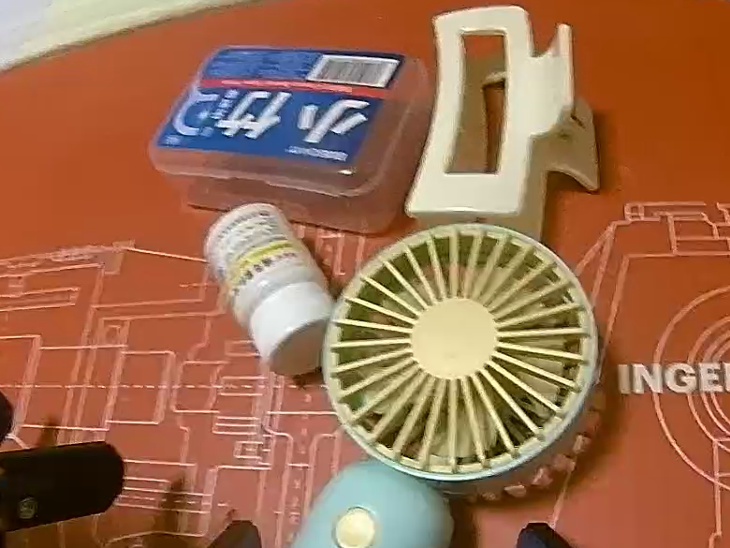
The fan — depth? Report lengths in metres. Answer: 0.156 m
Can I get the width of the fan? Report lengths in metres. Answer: 0.063 m
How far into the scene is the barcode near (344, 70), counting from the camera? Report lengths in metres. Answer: 0.207 m
